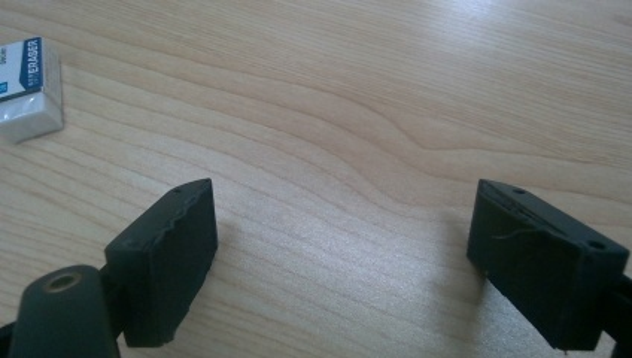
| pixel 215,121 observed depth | 13 centimetres |
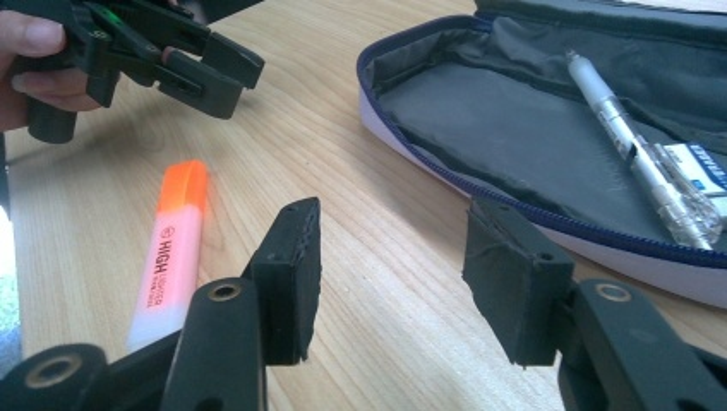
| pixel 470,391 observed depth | 13 centimetres |
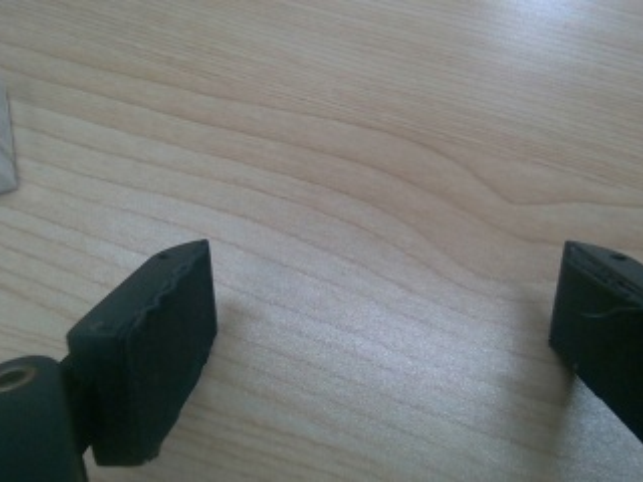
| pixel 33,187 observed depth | 13 centimetres |
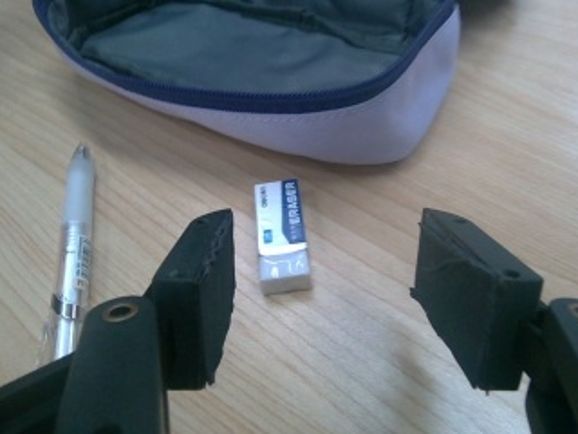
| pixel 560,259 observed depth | 13 centimetres |
